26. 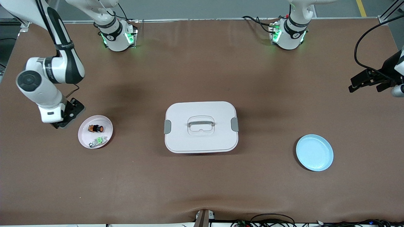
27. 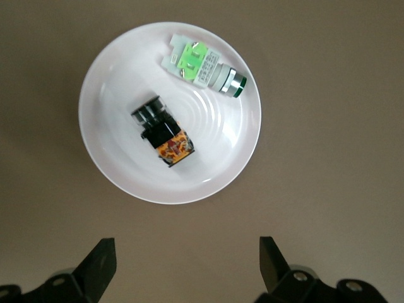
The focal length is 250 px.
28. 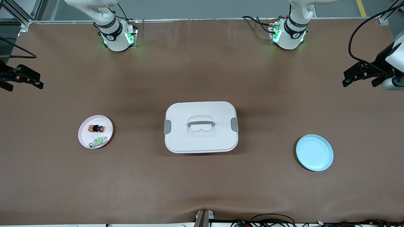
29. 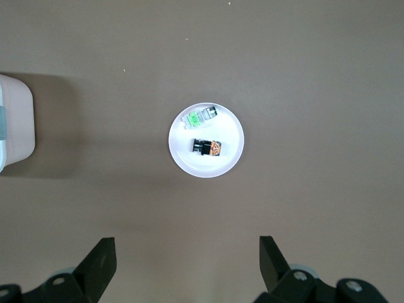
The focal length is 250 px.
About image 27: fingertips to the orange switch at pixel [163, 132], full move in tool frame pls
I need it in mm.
left: 27 mm, up: 70 mm, forward: 83 mm

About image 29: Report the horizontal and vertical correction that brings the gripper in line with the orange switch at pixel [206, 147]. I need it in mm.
right: 21 mm, up: 22 mm

